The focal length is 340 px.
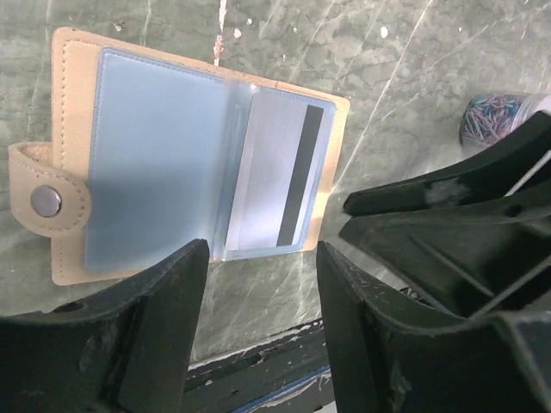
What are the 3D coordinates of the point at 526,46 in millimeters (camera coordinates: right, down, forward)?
(266, -172, 353)

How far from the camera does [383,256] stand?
18.3 cm

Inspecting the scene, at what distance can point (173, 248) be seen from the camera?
0.175 m

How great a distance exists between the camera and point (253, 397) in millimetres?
267

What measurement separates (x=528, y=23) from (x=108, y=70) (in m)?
0.404

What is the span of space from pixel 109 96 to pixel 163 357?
0.342 feet

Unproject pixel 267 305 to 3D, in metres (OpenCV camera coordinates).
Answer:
(-0.005, 0.070, 0.241)

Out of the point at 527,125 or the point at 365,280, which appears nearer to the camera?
the point at 365,280

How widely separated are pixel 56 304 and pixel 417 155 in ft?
0.926

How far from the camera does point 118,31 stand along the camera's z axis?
0.429 feet

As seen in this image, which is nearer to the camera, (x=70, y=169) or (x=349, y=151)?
(x=70, y=169)

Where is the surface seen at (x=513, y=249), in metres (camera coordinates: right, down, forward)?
(0.118, 0.020, 0.164)

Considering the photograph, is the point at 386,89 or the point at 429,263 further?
the point at 386,89

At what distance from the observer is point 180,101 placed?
0.153m

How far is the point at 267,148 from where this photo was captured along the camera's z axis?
0.594 feet

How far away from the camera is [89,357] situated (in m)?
0.057

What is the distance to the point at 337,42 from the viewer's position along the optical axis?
0.199m

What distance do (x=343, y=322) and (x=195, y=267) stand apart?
0.062m

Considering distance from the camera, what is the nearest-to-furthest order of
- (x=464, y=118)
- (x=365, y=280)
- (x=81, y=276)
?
(x=365, y=280)
(x=81, y=276)
(x=464, y=118)

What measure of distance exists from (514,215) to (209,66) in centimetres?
15.6

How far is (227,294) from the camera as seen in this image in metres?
0.214

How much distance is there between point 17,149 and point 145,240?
64 mm

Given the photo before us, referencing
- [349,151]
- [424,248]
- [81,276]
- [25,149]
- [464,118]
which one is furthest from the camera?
[464,118]
